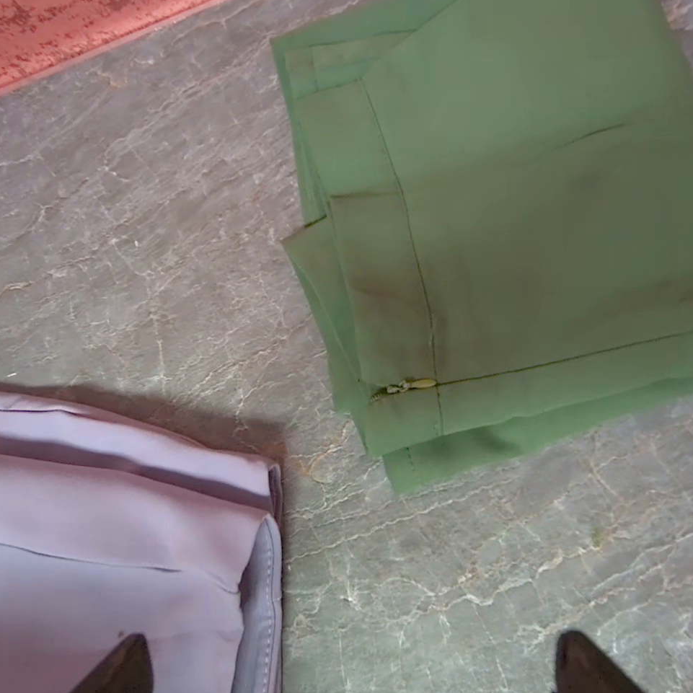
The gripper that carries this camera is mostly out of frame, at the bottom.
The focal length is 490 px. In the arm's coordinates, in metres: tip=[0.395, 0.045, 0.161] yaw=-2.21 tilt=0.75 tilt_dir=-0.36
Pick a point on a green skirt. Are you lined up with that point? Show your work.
Green skirt: at (523, 215)
Where the gripper would land if lowered straight down: (427, 586)
Gap right in the image ≈ 0.054 m
Gap up in the image ≈ 0.156 m
Image right, in the arm's axes = (cos(yaw), sin(yaw)) = (cos(-2.21), sin(-2.21)) = (-0.597, -0.803)
Image up, in the arm's axes = (-sin(yaw), cos(yaw)) = (0.803, -0.597)
Move = gap right × image right + gap up × image up = 0.054 × (-0.597, -0.803) + 0.156 × (0.803, -0.597) = (0.093, -0.136) m
Target = tip + move = (0.395, 0.045) + (0.093, -0.136) = (0.488, -0.091) m
Distance to move = √(0.093² + (-0.136)²) = 0.165 m
Lined up (within 0.02 m)? 0.165 ≥ 0.02, so no
